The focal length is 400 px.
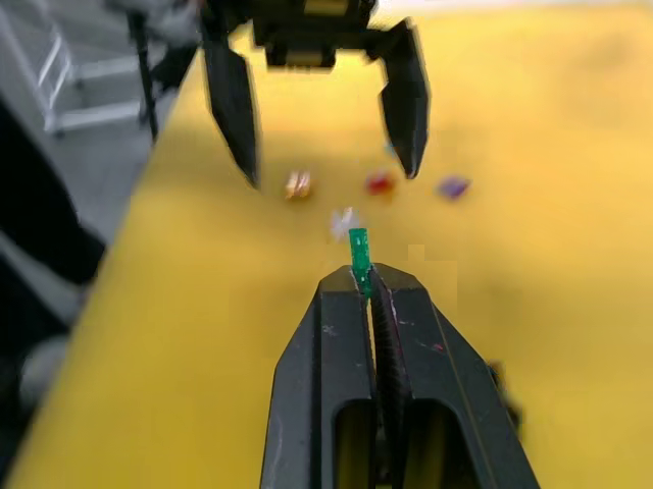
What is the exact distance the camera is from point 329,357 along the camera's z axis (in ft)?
0.209

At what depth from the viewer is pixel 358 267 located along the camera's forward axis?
0.096 metres

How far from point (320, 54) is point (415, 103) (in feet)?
0.192

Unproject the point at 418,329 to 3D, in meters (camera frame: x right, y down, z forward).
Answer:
(0.016, 0.015, 0.069)

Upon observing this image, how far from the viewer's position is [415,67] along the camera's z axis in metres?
0.191

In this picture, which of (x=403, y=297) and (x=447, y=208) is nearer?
(x=403, y=297)

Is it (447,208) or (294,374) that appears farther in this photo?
(447,208)

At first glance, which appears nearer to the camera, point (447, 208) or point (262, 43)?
point (262, 43)

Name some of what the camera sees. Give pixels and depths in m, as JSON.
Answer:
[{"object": "green fuse", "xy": [358, 249], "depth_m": 0.099}]

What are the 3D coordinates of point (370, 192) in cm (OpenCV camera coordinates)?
(3.3, -3.8, 28.8)

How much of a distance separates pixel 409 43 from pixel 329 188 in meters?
0.120

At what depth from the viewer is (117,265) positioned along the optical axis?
0.252 meters

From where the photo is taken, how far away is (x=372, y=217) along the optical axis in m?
0.273

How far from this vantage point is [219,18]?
169mm

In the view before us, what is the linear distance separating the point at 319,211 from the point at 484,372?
0.219m

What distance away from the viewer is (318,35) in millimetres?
193

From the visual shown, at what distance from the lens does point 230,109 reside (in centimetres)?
16.2

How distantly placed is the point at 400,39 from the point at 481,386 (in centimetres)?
18.6
